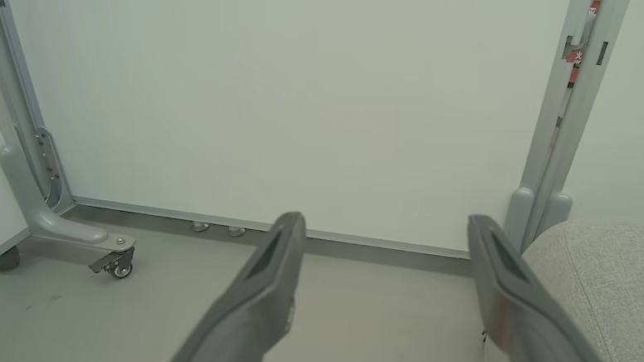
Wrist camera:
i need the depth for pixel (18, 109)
approximately 82.9 centimeters
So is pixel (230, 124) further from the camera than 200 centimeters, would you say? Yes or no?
no
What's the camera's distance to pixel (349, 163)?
approximately 76.2 centimeters
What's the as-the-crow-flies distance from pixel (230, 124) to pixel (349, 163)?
approximately 23.3 centimeters
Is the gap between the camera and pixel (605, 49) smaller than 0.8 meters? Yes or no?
yes
